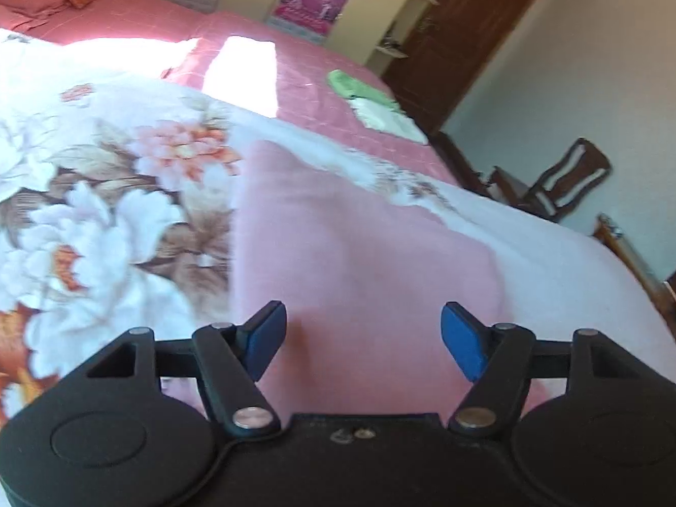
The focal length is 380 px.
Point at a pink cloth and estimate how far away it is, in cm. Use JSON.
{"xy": [308, 103], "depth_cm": 110.3}
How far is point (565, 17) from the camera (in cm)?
248.5
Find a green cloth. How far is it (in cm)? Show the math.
Pixel: (344, 85)
Opposite edges: (327, 77), (399, 113)
Apparent span = √((399 − 327)² + (113 − 77)²) = 80 px
Real span ≈ 31.6 cm
Depth = focal length × real span / apparent span = 380 × 31.6 / 80 = 150.1 cm
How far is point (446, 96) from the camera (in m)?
3.262
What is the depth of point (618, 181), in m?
1.989
